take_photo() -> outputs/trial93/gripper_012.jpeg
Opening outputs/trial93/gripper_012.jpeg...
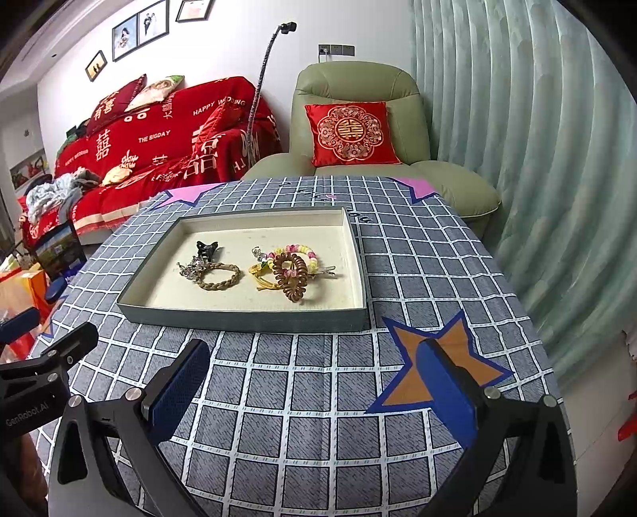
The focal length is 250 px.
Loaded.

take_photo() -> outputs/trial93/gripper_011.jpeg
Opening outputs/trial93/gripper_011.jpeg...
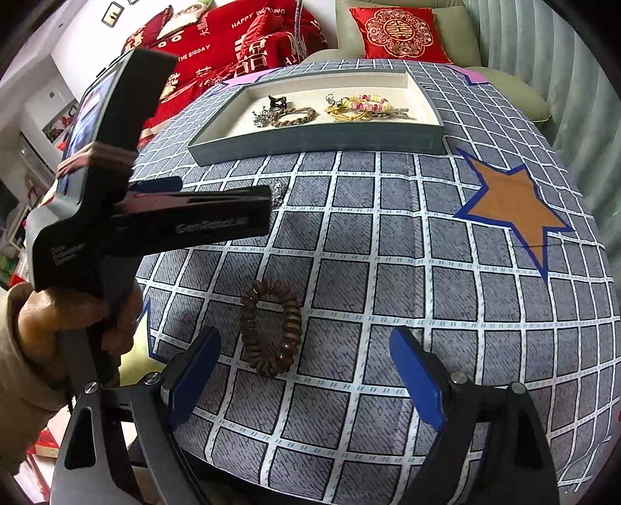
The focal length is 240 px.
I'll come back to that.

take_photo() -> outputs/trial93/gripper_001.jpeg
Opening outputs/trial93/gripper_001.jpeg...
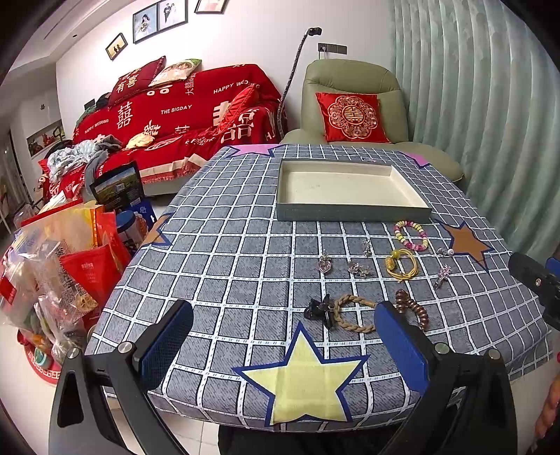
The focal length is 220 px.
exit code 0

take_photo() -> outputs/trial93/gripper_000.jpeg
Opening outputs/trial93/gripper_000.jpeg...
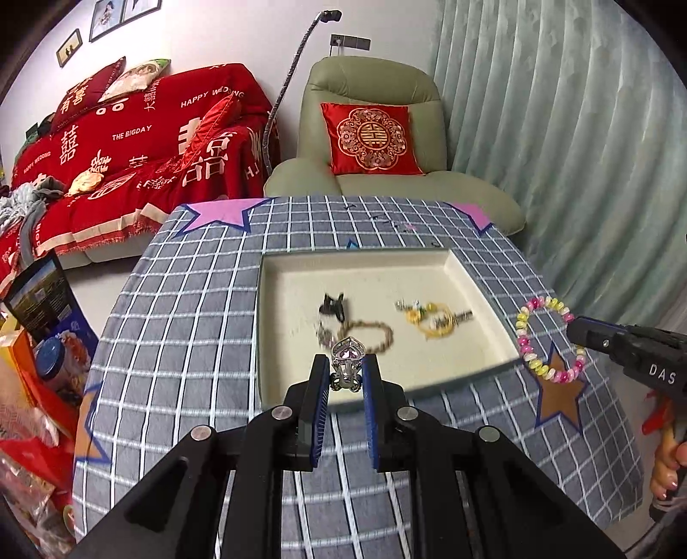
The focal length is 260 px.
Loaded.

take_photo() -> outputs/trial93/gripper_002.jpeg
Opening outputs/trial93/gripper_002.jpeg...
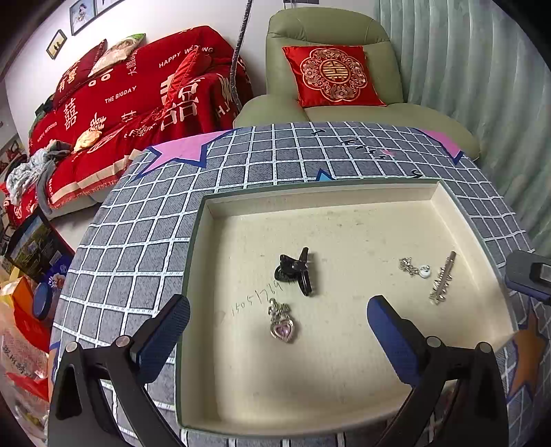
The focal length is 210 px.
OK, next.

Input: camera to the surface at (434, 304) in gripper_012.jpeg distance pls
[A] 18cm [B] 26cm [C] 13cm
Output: B
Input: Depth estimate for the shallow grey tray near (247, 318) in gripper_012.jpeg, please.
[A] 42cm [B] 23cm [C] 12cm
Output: B
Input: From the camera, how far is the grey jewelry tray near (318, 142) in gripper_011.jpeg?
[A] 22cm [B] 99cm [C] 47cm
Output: A
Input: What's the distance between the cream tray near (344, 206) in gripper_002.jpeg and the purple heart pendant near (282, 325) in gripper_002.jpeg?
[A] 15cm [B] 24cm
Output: A
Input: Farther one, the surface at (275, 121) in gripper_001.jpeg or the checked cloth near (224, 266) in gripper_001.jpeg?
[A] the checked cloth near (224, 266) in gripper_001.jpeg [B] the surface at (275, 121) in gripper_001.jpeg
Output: B
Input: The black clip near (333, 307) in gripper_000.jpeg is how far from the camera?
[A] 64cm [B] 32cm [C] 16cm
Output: B
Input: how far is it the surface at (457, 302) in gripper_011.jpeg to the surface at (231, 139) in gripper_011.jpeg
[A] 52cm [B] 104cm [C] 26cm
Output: C
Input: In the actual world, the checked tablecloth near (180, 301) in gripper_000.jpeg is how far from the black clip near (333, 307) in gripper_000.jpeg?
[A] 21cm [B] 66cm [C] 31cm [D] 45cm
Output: A
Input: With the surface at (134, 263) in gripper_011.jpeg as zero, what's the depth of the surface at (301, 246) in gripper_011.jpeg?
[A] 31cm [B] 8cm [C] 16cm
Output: B
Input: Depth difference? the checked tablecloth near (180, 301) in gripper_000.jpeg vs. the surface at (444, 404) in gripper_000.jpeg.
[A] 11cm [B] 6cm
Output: B
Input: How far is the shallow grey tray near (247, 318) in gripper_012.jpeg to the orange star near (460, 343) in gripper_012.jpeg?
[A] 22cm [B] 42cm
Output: A
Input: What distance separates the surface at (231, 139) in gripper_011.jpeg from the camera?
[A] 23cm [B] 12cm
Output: A
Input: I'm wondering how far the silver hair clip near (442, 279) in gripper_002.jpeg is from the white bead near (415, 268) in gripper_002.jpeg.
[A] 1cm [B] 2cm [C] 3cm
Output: C
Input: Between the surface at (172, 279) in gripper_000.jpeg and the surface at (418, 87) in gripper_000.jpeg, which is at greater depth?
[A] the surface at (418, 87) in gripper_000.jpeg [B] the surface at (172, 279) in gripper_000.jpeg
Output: A
